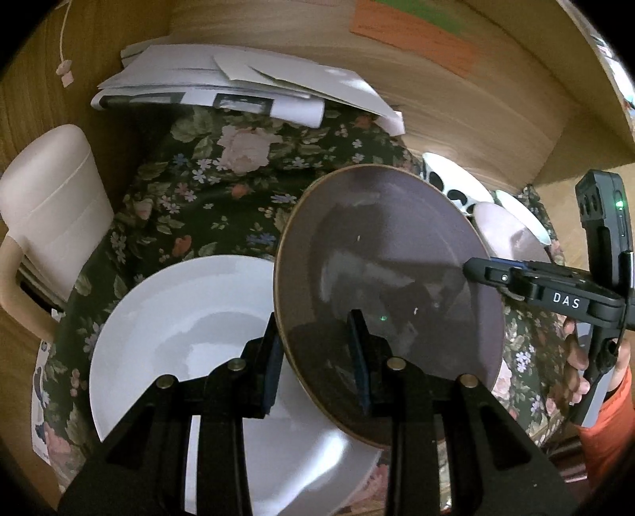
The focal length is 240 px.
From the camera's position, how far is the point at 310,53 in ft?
0.748

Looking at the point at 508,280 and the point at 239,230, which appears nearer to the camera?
the point at 508,280

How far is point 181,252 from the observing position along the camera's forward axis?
0.208 metres

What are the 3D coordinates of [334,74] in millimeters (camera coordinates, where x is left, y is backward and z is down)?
(-21, -225, -211)

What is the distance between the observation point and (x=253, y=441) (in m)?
0.127

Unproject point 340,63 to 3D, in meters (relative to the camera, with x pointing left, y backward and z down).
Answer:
(-0.032, -0.241, -0.249)

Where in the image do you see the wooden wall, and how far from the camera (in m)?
(456, 103), 0.282 m

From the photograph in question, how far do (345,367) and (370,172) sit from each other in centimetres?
13.0

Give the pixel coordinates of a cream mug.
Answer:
(51, 213)

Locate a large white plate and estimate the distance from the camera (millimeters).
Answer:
(186, 341), 154 millimeters

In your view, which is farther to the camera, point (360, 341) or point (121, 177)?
point (121, 177)

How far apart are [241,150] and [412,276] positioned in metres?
0.192

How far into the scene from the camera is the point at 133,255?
17.8 centimetres

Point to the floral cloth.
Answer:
(206, 187)

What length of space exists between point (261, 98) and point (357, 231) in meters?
0.122

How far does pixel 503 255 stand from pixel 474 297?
0.603 feet

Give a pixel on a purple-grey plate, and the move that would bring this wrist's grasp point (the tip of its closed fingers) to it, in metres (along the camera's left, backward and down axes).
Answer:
[381,285], offset (-0.042, -0.022, -0.016)

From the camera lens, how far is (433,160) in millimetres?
360

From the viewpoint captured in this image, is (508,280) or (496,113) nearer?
(508,280)

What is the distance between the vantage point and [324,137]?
0.710ft

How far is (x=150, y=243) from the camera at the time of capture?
20.0cm

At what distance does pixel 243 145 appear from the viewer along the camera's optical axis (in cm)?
21.2
